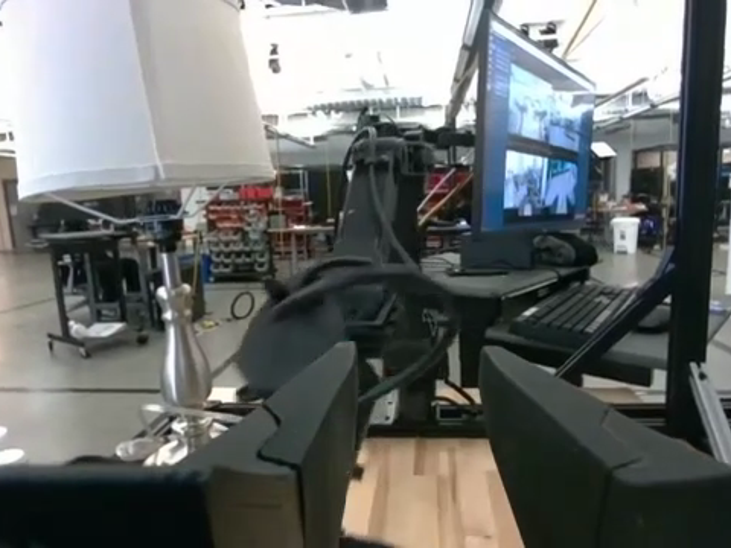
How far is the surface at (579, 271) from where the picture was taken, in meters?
1.248 meters
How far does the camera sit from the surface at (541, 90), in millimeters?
1098 millimeters
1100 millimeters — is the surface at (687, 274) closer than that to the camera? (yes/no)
yes
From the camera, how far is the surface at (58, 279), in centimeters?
396.4 centimeters
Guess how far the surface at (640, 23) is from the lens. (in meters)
4.911 meters
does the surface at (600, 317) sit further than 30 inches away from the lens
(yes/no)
yes
